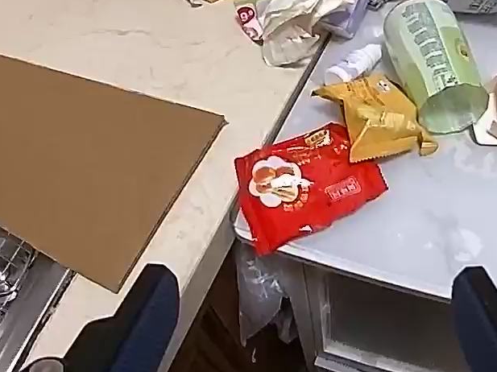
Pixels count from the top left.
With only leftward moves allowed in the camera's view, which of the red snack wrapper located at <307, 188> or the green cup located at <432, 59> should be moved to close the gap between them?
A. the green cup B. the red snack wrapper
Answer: A
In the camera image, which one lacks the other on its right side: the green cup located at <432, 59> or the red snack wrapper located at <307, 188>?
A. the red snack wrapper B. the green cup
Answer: B
